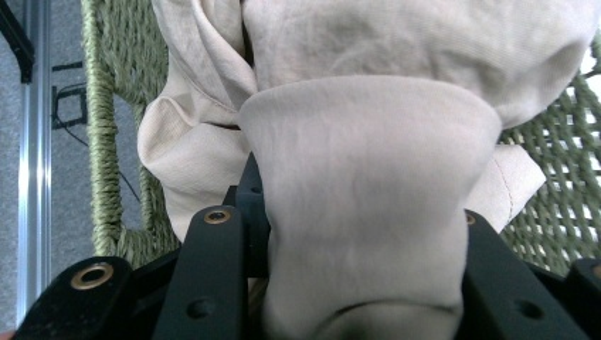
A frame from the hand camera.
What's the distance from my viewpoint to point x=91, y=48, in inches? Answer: Its depth is about 6.3 in.
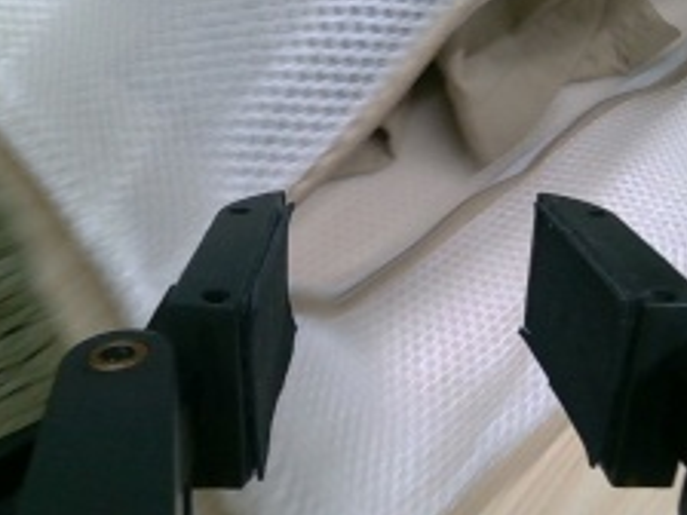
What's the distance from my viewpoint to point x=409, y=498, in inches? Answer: Its depth is about 6.8 in.
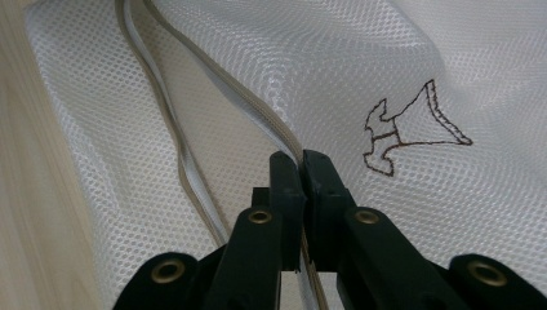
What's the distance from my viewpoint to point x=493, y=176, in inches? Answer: Its depth is about 6.6 in.
